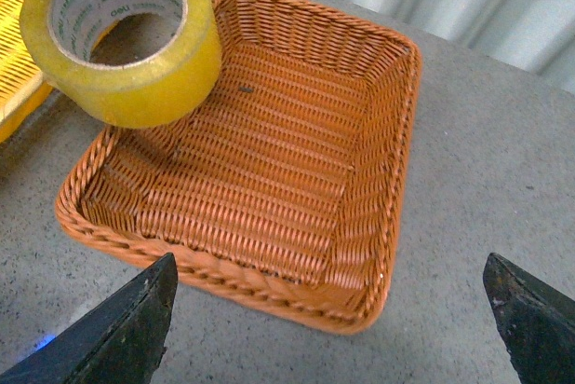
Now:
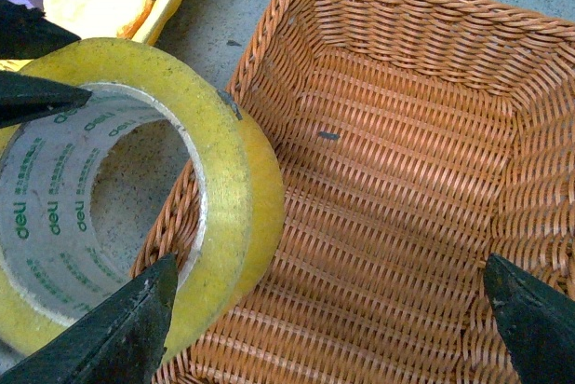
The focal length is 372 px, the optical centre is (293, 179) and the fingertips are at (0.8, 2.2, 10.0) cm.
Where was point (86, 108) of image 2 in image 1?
out of view
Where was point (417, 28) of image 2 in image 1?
[304, 30]
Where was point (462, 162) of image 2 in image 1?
[335, 110]
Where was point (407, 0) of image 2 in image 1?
[297, 10]
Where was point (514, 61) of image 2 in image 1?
[364, 54]
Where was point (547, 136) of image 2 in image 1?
[384, 95]
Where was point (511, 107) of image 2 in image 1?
[365, 85]
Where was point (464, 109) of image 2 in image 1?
[336, 82]
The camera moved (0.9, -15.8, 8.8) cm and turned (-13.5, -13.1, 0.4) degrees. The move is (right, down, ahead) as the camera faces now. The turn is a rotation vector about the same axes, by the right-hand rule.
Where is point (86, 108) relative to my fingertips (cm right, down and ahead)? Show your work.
In image 1: out of view, so can't triangulate
Depth ~ 13.7 cm
Right of the camera = (x - centre x) * depth / focal length = (86 - 293) * 13.7 / 372 = -7.6 cm
Down from the camera = (y - centre y) * depth / focal length = (108 - 179) * 13.7 / 372 = -2.6 cm
Offset = (right, down, depth) - fingertips = (-7.6, -2.6, 13.7) - (0.8, 2.2, 10.0) = (-8.4, -4.8, 3.7) cm
Between the fingers? no
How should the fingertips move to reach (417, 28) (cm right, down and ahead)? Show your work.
In image 1: (304, 30)
Lens distortion: small
Without the rotation = (304, 30) rotated by (13.5, 13.1, -0.4) degrees = (398, -94)
Parallax in y = -94 - 28 = -122 px
Pixels from centre = -94 - 179 = -273 px
Depth = (focal length * move down - pixels from centre * move ahead) / parallax = (372 * (-15.8) - (-273) * 8.8) / (-122) = (-5877.6 - (-2402.4)) / (-122) = -3475.2 / (-122) = 28.5 cm
Right of the camera ~ 9.6 cm
Down from the camera ~ -11.7 cm
Offset = (right, down, depth) - fingertips = (9.6, -11.7, 28.5) - (0.8, 2.2, 10.0) = (8.8, -13.9, 18.5) cm
Between the fingers? no
